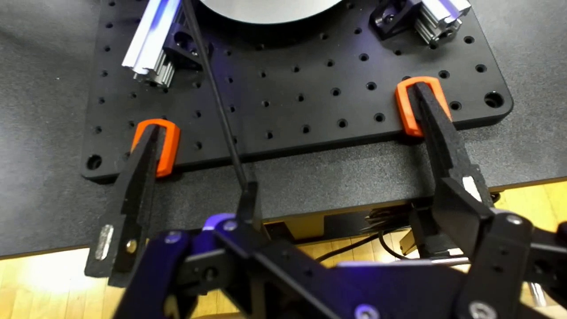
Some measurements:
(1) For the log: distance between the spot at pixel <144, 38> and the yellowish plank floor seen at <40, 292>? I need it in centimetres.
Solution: 115.7 centimetres
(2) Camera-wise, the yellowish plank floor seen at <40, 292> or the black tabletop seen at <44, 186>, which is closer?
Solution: the black tabletop
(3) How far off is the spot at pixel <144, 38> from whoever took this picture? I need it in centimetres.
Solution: 22.7 centimetres
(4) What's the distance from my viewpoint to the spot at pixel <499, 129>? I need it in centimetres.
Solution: 21.6 centimetres
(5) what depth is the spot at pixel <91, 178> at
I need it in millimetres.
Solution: 226 millimetres
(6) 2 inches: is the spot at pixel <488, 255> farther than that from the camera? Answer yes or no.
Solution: yes
